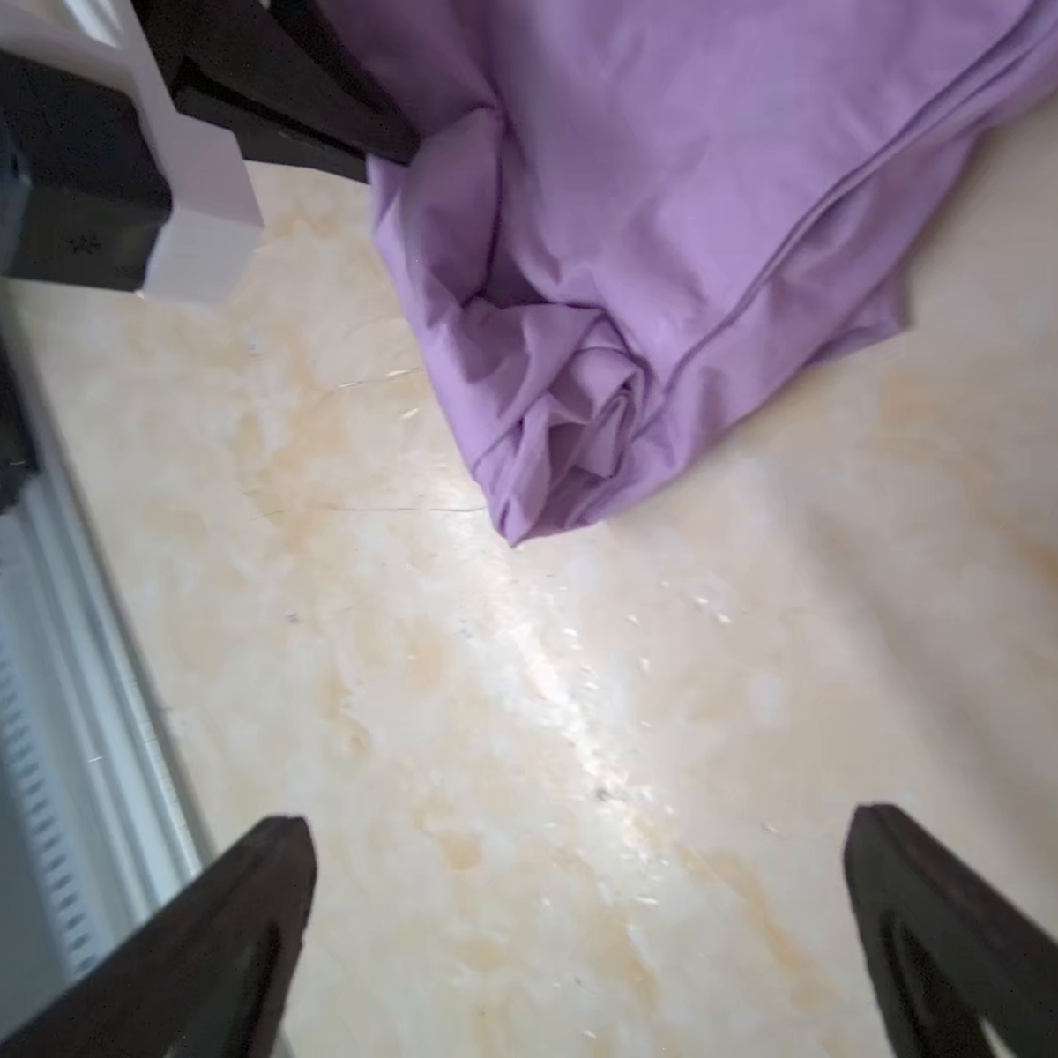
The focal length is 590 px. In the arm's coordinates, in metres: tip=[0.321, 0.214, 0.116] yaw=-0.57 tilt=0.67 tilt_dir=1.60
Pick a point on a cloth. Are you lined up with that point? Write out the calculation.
Cloth: pixel (681, 174)
Spot straight below the gripper: (707, 713)
Offset right in the picture ≈ 0.001 m
Offset up in the picture ≈ 0.155 m
Picture right, in the arm's axes = (cos(yaw), sin(yaw)) = (cos(-0.57), sin(-0.57)) = (0.842, -0.540)
Picture up, in the arm's axes = (-sin(yaw), cos(yaw)) = (0.540, 0.842)
Move = offset right × picture right + offset up × picture up = 0.001 × (0.842, -0.540) + 0.155 × (0.540, 0.842) = (0.085, 0.130) m
Goal = tip + move = (0.321, 0.214) + (0.085, 0.130) = (0.406, 0.344) m
Distance to move = √(0.085² + 0.130²) = 0.155 m
Lined up (within 0.02 m)? 0.155 ≥ 0.02, so no
